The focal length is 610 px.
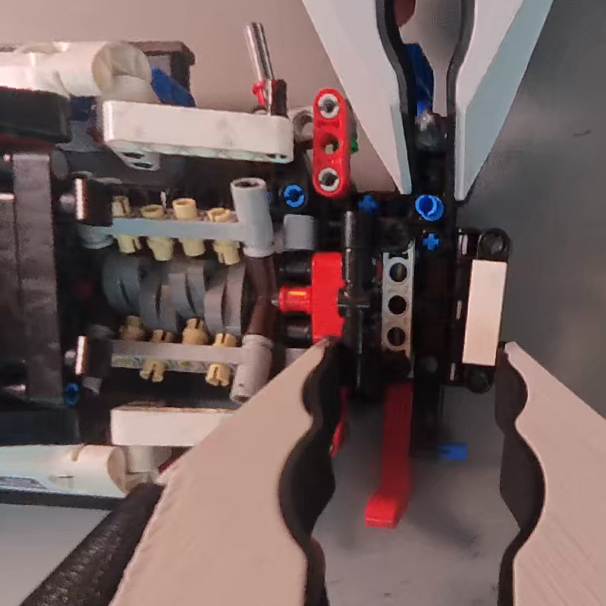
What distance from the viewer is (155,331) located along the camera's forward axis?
0.164 m

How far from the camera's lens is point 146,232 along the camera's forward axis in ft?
0.524

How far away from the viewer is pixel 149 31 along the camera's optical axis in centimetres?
22.1

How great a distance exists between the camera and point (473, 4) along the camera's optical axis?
12.8cm

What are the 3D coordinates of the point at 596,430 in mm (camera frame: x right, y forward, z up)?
(51, 95, -22)

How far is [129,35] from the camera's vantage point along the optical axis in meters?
0.223

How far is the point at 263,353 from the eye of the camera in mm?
151

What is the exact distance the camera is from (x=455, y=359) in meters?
0.149

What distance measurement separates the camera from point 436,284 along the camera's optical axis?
0.505 ft

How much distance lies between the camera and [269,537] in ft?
0.269

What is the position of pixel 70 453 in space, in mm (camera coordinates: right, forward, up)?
(-50, 146, -36)
